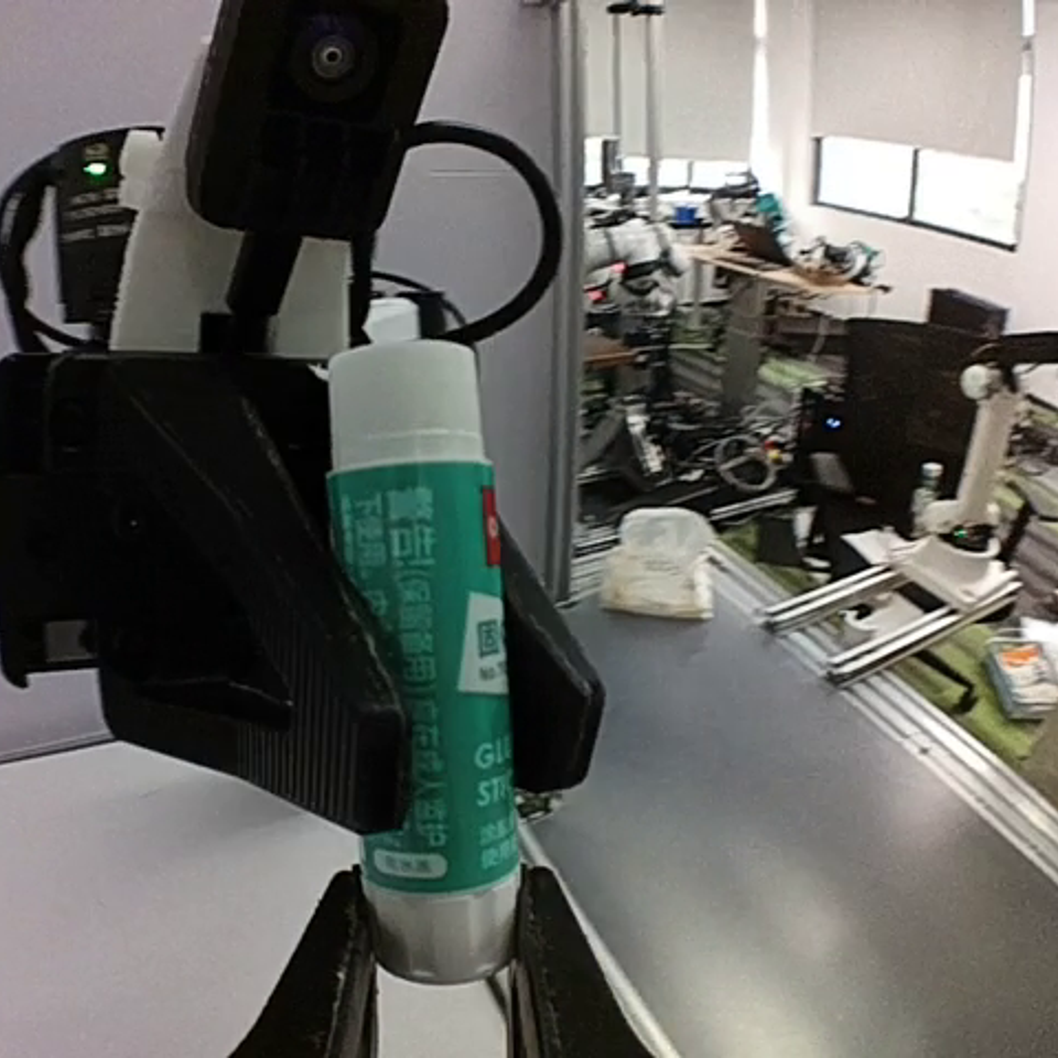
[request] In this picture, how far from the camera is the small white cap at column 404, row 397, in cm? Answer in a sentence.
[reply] The camera sees the small white cap at column 404, row 397 at a depth of 8.1 cm.
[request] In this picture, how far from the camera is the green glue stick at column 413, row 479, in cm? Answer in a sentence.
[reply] The camera sees the green glue stick at column 413, row 479 at a depth of 8.0 cm.
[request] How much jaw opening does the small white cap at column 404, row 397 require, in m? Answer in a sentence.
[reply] Width-wise, the small white cap at column 404, row 397 comes in at 0.017 m.
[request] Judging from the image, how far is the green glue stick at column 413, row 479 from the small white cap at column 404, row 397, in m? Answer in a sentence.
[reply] The actual distance between the green glue stick at column 413, row 479 and the small white cap at column 404, row 397 is close to 0.009 m.
